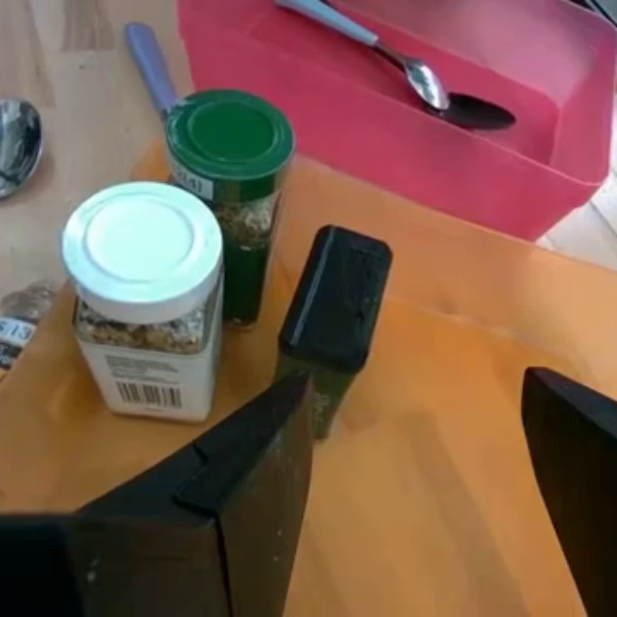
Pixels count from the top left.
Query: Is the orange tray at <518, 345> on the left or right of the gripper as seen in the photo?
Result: Right
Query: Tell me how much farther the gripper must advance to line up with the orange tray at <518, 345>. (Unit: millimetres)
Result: 191 millimeters
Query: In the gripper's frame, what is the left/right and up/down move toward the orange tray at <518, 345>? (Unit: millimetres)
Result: Right: 66 millimeters / down: 76 millimeters
